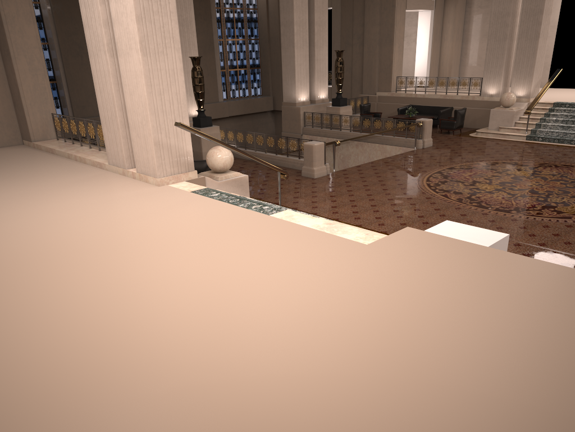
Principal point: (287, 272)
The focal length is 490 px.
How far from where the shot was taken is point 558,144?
14.9 metres

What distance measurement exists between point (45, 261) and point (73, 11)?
1698cm

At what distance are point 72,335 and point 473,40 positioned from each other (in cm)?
2447

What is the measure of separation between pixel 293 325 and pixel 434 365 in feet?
3.56

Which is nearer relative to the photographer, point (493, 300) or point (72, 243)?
point (493, 300)

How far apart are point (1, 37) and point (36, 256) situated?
8.41 meters

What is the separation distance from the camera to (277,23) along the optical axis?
23941mm

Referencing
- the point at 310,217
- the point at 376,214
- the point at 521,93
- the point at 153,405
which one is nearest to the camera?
the point at 153,405

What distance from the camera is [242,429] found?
2.77 meters

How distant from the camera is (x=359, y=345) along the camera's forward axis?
351cm

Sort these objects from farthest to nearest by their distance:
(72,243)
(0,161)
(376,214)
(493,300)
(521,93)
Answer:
(521,93)
(0,161)
(376,214)
(72,243)
(493,300)

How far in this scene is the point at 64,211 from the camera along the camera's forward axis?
6790 mm

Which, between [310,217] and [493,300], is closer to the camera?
[493,300]

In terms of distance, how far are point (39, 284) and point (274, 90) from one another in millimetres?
22938

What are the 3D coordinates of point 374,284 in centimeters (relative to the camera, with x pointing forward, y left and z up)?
(438, -77, -11)

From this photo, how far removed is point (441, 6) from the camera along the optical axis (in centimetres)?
2251

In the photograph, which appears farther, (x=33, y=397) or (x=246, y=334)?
(x=246, y=334)

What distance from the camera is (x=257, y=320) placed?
3875 mm

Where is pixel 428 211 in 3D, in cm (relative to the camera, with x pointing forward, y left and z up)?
(937, -266, 115)

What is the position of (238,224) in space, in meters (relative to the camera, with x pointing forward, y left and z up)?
(6.05, 0.60, 0.59)

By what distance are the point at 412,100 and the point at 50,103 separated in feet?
44.6

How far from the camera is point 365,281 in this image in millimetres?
4456

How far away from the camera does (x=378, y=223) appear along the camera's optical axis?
8.84 m
